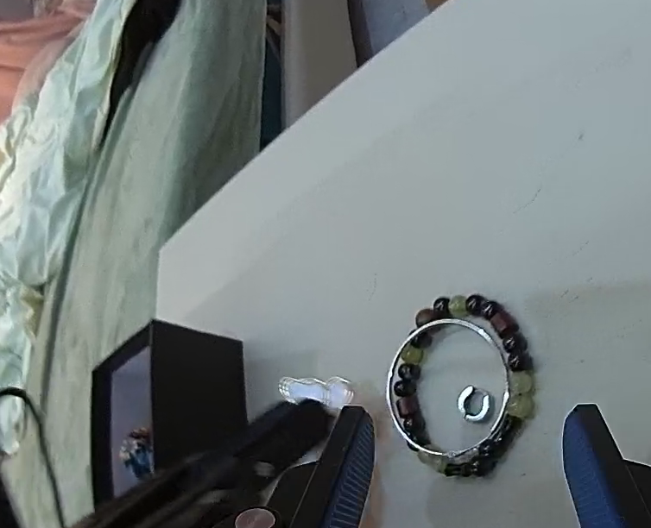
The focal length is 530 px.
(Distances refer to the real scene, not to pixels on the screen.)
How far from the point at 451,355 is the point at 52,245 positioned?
771mm

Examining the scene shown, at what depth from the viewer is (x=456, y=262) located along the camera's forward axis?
0.206 metres

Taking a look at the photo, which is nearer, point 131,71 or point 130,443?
point 130,443

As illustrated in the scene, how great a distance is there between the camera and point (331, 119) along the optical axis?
0.302m

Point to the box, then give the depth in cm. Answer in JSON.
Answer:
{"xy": [170, 409], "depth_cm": 25.7}

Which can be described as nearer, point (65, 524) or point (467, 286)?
point (467, 286)

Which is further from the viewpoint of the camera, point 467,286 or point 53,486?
point 53,486

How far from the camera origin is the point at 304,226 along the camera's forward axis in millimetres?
291

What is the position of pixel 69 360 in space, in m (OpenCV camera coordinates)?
(-0.330, 0.113, 0.611)

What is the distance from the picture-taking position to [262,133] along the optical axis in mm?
679

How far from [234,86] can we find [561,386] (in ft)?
1.877

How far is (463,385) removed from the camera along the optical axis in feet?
0.618

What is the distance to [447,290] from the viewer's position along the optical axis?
205 millimetres

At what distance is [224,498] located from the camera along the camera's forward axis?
14.4 centimetres

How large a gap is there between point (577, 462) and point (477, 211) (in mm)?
124

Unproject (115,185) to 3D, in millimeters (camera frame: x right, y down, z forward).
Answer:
(-274, -100, 643)

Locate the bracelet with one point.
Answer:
(464,383)

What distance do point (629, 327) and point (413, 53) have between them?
0.604 feet

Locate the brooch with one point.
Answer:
(317, 389)

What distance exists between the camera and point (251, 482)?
0.160 meters
